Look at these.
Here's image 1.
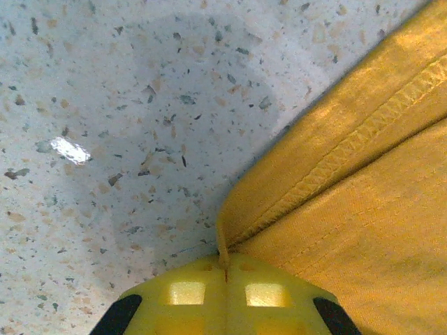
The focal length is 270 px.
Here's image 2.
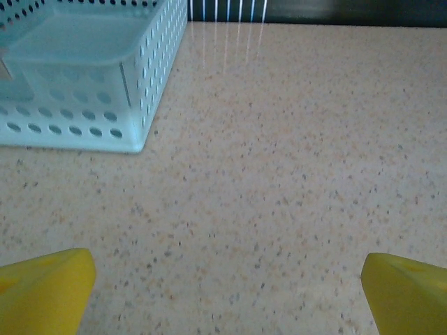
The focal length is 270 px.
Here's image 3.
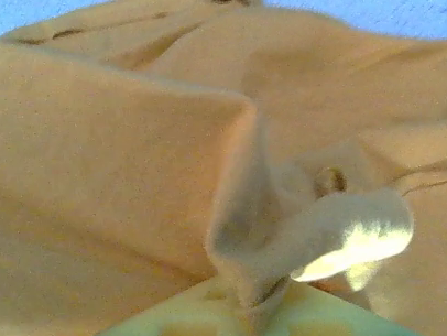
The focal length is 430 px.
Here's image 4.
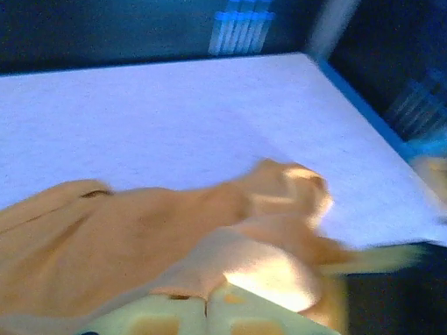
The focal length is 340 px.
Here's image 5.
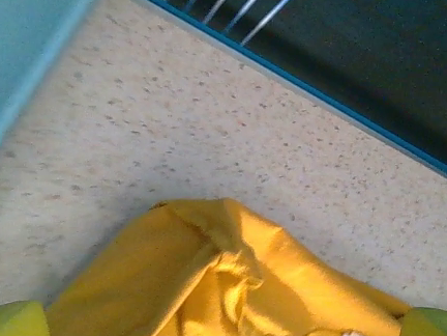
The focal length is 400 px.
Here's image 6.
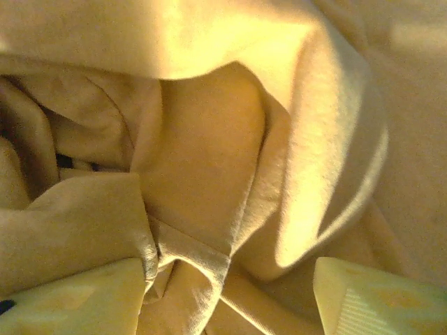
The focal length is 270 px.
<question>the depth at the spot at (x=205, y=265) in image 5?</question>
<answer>Estimated at 248 mm.</answer>
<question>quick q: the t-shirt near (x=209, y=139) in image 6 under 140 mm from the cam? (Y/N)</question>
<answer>Y</answer>
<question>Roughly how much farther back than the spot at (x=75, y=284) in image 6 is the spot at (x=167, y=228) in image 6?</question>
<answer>It's 26 mm farther away.</answer>
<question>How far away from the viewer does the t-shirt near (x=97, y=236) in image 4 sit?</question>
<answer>The depth is 388 mm.</answer>
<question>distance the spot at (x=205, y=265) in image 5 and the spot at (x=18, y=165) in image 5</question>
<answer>133 mm</answer>
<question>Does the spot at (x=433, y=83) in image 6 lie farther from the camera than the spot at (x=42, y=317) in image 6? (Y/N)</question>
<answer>Y</answer>
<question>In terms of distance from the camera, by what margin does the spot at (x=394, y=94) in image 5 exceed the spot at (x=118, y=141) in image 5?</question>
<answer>My estimate is 74 mm.</answer>
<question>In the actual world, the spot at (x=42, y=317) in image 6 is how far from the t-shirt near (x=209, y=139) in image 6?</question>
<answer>My estimate is 74 mm.</answer>
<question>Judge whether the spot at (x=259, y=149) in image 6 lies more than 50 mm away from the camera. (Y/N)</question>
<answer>Y</answer>
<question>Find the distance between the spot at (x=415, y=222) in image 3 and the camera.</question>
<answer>269 mm, roughly.</answer>
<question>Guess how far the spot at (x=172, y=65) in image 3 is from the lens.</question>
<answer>Estimated at 336 mm.</answer>
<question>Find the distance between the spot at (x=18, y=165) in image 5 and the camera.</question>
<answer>250 mm.</answer>
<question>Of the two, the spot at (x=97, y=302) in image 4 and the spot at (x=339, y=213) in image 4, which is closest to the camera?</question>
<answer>That's the spot at (x=97, y=302) in image 4.</answer>
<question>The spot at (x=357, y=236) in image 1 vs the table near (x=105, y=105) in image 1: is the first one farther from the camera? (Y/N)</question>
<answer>Y</answer>
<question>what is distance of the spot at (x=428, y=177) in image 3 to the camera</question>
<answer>About 273 mm from the camera.</answer>
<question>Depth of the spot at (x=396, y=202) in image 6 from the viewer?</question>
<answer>Around 116 mm.</answer>
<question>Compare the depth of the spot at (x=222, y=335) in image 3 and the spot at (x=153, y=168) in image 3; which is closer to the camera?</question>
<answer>The closer one is the spot at (x=222, y=335) in image 3.</answer>
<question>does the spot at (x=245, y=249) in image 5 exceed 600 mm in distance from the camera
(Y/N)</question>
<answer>N</answer>
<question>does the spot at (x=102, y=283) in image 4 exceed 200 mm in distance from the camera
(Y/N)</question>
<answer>Y</answer>
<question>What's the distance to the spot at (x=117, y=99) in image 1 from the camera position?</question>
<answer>Around 71 mm.</answer>
